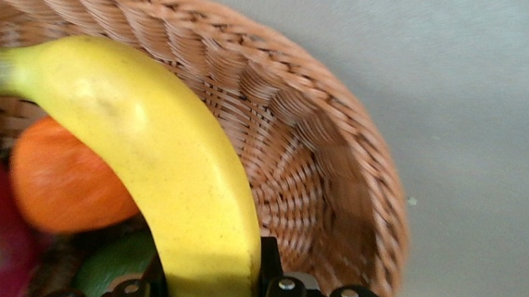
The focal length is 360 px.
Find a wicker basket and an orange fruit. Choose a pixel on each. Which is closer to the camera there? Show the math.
Wicker basket: at (314, 179), depth: about 22.9 cm
Orange fruit: at (64, 179), depth: about 17.6 cm
Comparison: 17.6 < 22.9
Answer: orange fruit
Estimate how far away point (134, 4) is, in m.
0.16
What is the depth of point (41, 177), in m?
0.17
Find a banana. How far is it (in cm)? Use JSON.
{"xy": [156, 170], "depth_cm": 11.8}
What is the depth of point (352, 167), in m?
0.18
